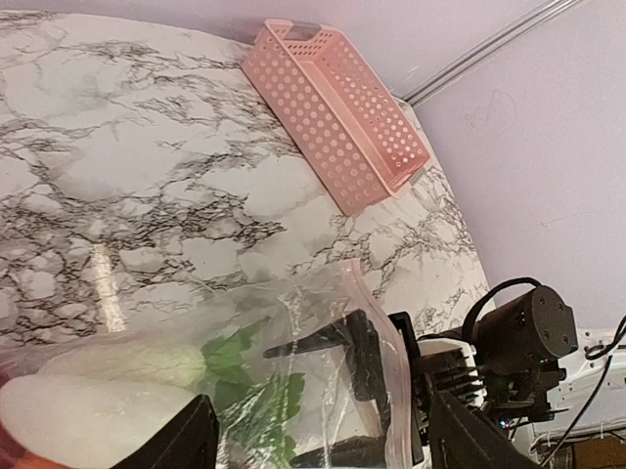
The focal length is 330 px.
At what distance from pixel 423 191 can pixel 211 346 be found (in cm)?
52.9

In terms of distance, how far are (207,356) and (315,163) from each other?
28.1cm

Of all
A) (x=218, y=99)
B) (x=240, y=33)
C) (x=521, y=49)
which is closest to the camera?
(x=218, y=99)

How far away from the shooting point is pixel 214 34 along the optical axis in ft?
1.389

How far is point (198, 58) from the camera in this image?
14.70 inches

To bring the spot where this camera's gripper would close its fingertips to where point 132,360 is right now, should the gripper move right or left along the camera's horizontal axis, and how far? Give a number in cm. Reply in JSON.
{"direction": "left", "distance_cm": 14.3}

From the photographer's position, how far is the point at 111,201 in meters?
0.248

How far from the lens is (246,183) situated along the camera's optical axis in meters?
0.357

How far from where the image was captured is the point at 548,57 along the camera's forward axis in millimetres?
577

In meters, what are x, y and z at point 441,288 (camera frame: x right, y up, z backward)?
(0.217, -0.085, -0.555)

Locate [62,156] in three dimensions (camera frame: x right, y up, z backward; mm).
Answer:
(-227, 74, -224)

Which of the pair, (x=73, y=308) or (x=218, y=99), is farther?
(x=218, y=99)

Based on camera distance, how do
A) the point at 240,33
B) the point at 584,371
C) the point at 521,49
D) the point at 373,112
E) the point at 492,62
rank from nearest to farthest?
the point at 584,371 < the point at 240,33 < the point at 373,112 < the point at 521,49 < the point at 492,62

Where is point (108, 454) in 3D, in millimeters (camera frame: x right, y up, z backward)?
(-150, -152, -167)

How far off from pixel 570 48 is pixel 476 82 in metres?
0.271

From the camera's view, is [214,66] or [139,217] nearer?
[139,217]

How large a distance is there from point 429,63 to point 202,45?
56.3cm

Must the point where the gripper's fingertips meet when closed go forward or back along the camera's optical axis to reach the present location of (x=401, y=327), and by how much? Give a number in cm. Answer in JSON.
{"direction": "forward", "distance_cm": 12.8}

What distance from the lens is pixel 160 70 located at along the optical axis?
0.327m

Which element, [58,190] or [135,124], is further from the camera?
[135,124]

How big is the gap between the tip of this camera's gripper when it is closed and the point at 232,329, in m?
0.197

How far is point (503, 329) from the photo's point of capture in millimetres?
209

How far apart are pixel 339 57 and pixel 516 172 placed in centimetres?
49.5

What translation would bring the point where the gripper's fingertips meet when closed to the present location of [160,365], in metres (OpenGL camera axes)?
(-0.124, -0.044, -0.131)

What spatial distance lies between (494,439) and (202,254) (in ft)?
0.906

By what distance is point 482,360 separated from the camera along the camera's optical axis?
22.6 centimetres

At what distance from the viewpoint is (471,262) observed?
699mm
